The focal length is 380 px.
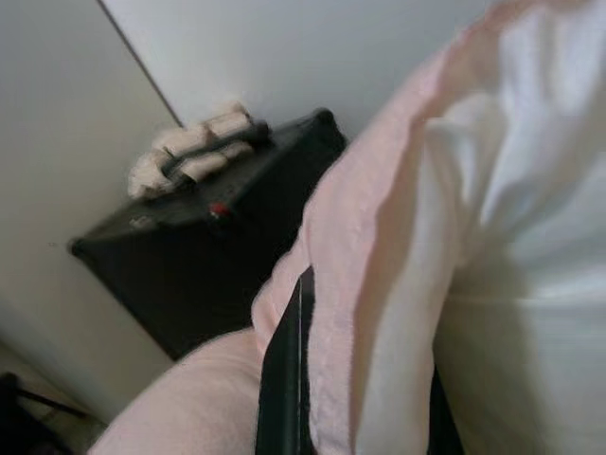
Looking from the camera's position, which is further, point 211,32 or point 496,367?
point 211,32

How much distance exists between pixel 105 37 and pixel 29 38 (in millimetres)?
164

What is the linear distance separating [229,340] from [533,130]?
0.104 m

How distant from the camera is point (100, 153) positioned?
3.095 feet

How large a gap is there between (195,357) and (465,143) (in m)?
0.099

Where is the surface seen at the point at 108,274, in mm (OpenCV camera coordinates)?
(-484, 128, 951)

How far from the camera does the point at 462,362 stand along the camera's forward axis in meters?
0.076

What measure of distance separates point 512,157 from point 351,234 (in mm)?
33

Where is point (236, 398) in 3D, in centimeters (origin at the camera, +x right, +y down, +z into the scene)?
(-1.6, 4.3, 9.3)

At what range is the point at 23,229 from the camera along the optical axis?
0.837 meters

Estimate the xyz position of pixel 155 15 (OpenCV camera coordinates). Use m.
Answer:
(-0.336, -0.472, 0.871)

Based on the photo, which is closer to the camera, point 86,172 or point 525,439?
point 525,439

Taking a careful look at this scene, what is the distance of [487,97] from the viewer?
7.5cm

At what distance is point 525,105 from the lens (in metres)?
0.072

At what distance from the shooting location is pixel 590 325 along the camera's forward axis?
0.070 m

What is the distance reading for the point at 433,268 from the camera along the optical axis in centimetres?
6.2

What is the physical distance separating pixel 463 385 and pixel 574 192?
0.042 meters

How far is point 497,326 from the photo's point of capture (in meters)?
0.076

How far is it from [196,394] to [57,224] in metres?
0.952

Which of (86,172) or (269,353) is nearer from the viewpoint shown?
(269,353)

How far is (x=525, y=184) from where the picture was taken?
7.0 centimetres
